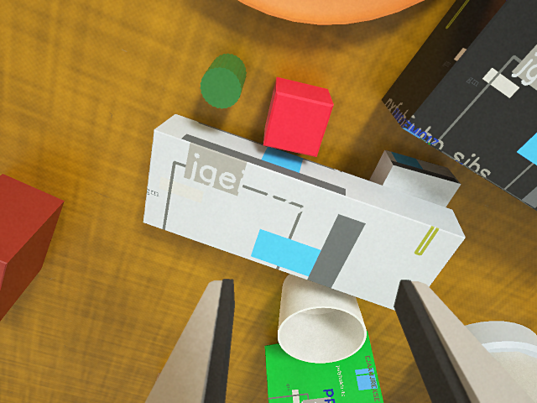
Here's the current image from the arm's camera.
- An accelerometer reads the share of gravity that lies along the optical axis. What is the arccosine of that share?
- roughly 33 degrees
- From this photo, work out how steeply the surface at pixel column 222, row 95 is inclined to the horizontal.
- roughly 0 degrees
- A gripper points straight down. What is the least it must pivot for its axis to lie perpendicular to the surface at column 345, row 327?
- roughly 85 degrees
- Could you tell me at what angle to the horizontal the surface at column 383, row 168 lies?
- roughly 90 degrees
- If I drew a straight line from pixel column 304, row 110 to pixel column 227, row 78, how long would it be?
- roughly 4 centimetres
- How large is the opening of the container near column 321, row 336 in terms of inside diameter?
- roughly 5 centimetres
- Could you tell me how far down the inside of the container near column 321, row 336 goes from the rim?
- roughly 4 centimetres
